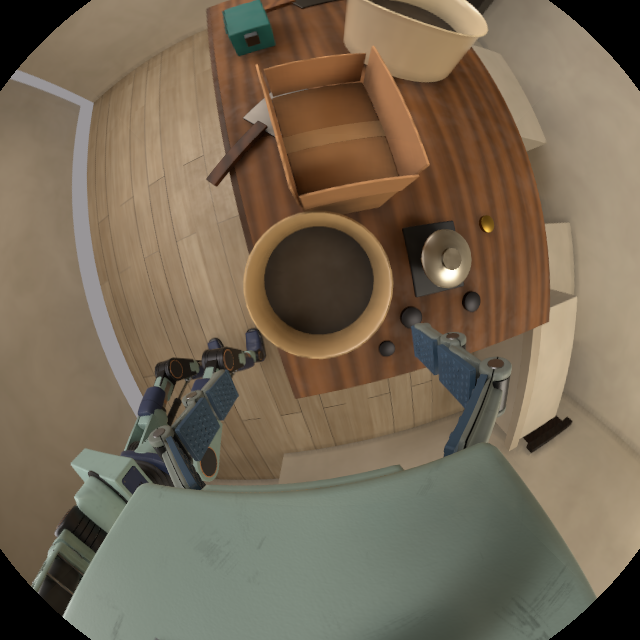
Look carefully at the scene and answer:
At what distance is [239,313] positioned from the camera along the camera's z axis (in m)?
1.24

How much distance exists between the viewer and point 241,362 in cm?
92.4

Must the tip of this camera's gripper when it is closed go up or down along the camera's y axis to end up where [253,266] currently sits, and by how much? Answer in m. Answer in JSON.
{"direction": "up", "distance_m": 0.100}

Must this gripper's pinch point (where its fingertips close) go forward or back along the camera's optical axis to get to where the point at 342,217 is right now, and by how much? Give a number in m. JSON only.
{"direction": "forward", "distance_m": 0.095}

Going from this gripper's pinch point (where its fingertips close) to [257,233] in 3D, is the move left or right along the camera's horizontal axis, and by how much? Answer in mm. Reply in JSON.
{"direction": "left", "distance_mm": 111}

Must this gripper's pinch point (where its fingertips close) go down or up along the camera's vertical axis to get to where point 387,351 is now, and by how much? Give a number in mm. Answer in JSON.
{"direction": "down", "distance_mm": 28}

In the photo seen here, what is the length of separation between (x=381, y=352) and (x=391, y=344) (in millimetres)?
24

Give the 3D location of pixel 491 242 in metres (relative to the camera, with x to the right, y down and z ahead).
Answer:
(0.356, -0.161, 0.384)

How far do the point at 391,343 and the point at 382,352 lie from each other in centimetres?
2.4

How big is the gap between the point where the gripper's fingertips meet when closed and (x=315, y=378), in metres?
0.31

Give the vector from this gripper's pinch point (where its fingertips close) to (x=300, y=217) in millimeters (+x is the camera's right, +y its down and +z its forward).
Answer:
(-23, -155, 98)

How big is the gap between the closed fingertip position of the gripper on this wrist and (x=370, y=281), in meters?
0.22

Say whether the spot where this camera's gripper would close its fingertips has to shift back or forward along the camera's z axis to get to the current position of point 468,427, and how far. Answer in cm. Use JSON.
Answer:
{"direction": "back", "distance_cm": 10.7}

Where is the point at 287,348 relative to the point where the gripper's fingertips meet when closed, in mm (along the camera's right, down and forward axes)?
(-43, 6, 141)

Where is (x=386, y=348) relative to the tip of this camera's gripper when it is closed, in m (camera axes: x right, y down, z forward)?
(0.126, 0.022, 0.269)

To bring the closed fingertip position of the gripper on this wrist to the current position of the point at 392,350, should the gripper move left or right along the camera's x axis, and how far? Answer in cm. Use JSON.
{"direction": "right", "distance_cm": 13.9}

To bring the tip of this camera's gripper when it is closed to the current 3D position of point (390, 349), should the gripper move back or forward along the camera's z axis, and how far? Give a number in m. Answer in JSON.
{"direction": "forward", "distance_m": 0.270}

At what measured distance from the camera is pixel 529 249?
1.250ft

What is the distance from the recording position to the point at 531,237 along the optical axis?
0.37 metres

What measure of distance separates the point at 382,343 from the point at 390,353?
0.088ft
